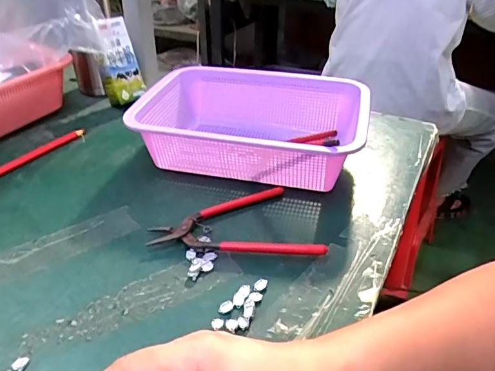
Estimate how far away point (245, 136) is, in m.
0.490
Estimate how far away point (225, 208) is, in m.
0.429
